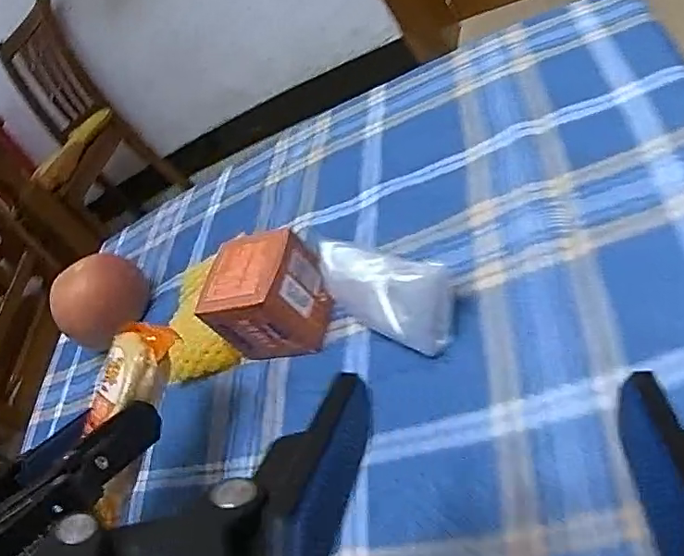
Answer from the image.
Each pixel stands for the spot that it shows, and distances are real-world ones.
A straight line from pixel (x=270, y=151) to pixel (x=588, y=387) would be 32.7cm long.
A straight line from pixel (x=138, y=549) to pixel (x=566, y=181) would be 22.2cm long.
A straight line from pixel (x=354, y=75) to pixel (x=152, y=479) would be 155.0cm long.
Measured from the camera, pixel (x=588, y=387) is 17.7cm away.
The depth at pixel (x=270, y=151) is 44.0cm.
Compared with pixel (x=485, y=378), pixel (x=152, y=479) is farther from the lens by 8.8cm.
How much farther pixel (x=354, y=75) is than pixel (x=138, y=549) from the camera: 157.9cm.
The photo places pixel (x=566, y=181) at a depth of 23.5cm.
